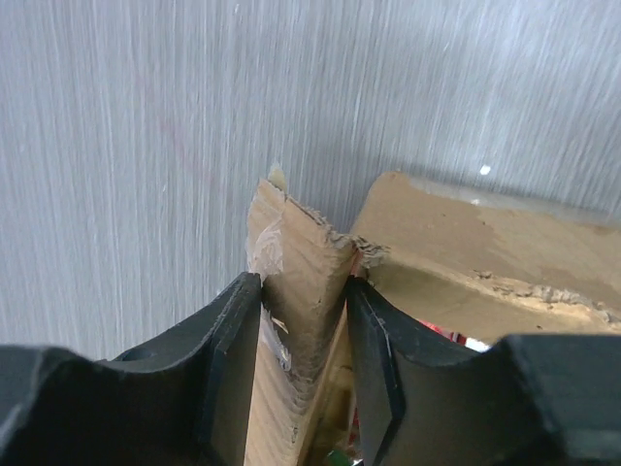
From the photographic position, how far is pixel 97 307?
0.397 meters

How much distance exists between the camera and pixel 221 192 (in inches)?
12.30

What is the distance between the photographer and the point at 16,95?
34.3 centimetres

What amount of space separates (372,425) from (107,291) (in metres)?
0.369

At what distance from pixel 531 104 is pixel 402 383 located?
23.1cm

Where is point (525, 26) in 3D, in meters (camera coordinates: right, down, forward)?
(0.125, -0.122, 0.221)

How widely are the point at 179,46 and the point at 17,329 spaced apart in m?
0.394

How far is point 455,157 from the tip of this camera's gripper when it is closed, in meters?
0.160

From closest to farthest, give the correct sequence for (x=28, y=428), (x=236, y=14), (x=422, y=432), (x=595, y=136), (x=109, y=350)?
1. (x=28, y=428)
2. (x=422, y=432)
3. (x=595, y=136)
4. (x=236, y=14)
5. (x=109, y=350)

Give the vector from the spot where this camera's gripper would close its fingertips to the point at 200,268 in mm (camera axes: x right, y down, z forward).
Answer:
(-97, 12, 193)

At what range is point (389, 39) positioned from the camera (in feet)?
0.797

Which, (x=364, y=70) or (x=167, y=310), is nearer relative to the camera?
(x=364, y=70)

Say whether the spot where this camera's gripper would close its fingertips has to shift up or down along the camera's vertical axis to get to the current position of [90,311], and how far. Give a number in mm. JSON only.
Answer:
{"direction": "down", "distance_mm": 63}

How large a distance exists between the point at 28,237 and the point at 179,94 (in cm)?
24.4

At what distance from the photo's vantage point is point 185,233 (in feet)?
1.100

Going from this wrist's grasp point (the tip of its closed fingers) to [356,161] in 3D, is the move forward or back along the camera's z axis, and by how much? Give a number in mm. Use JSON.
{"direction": "forward", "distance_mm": 124}

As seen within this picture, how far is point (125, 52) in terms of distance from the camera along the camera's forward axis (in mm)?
299

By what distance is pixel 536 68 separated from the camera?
225 millimetres

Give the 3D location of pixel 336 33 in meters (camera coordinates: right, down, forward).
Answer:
(0.016, -0.134, 0.251)

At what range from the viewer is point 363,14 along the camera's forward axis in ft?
0.797

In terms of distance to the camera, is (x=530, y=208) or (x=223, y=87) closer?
(x=530, y=208)

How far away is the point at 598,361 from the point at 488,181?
242 mm

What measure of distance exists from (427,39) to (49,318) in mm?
468

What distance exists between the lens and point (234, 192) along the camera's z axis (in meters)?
0.309

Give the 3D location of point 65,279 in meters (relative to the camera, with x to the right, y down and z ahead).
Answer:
(-0.260, 0.046, 0.399)

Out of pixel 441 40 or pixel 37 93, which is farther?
pixel 37 93

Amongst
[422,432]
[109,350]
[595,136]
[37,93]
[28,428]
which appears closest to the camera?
[28,428]
